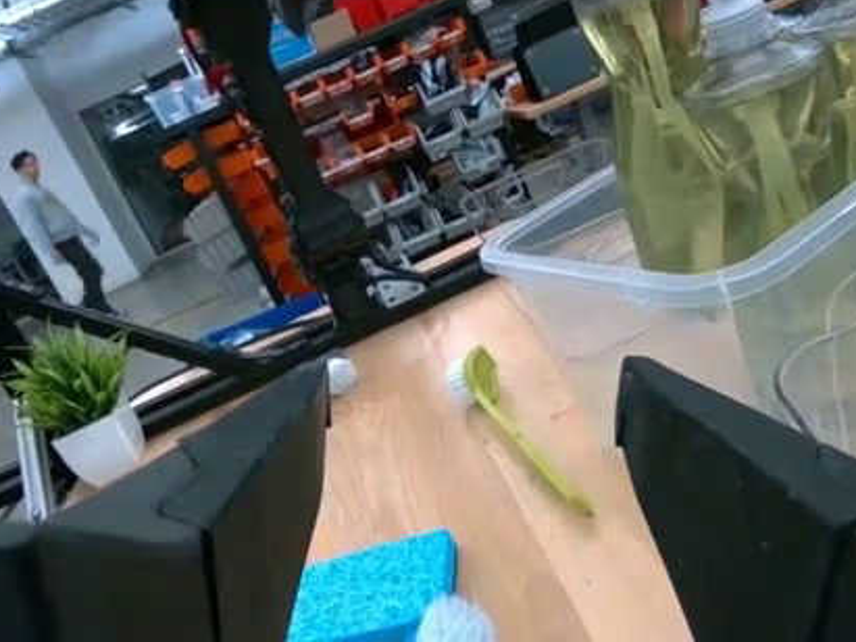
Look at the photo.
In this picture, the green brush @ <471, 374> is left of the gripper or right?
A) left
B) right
B
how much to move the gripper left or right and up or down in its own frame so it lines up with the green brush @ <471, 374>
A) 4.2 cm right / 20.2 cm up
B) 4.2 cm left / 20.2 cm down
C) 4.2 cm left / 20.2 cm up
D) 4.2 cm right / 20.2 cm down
D
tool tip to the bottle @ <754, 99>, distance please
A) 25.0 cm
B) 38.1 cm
A
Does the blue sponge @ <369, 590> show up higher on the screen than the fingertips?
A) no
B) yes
A
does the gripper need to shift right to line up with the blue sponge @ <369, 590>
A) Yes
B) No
B
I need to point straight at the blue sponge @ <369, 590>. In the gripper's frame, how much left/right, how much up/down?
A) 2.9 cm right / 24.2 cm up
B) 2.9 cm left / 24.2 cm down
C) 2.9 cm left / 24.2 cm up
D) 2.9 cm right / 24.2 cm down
B
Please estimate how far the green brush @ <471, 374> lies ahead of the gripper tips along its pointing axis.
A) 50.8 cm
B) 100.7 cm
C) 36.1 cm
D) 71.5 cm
C
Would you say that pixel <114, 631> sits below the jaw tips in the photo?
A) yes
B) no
A
